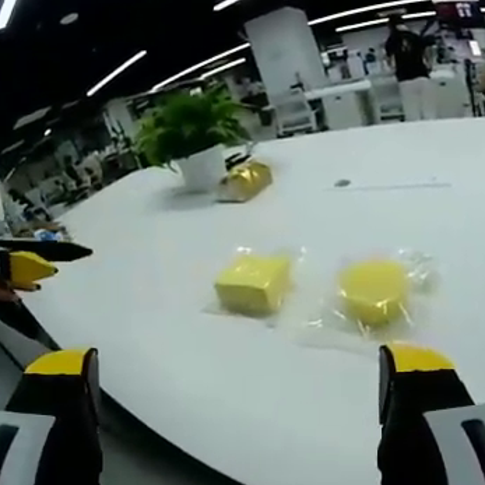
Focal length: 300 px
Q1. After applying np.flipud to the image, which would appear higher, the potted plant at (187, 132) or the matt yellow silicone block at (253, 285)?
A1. the matt yellow silicone block

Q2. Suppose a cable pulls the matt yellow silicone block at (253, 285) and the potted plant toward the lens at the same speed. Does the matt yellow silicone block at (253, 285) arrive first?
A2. yes

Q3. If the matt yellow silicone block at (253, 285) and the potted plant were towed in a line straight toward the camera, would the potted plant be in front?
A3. no

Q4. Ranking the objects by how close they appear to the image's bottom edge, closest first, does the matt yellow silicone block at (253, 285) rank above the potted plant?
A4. yes

